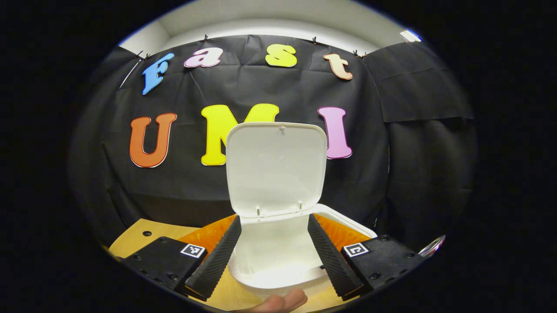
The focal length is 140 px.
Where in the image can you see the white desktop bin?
(348, 222)

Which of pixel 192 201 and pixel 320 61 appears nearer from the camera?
pixel 192 201

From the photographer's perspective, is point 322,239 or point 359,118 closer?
point 322,239

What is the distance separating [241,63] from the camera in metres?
0.574

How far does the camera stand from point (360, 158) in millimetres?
611

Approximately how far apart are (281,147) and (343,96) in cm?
63.9

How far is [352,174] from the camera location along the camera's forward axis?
2.024 ft

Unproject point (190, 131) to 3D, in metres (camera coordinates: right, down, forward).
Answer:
(-0.365, -0.140, 0.503)

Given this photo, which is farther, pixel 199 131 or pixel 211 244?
pixel 199 131

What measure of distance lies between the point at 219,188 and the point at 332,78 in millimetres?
875

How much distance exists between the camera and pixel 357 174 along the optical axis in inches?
24.15

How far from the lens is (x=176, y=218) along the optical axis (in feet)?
1.487

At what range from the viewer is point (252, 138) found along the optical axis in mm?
215

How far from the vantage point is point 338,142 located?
2.033 ft

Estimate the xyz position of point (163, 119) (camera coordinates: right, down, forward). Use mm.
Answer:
(-512, -208, 457)

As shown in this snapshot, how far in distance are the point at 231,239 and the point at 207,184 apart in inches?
18.66

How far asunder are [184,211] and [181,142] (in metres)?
0.339

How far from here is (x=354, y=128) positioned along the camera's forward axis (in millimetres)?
612
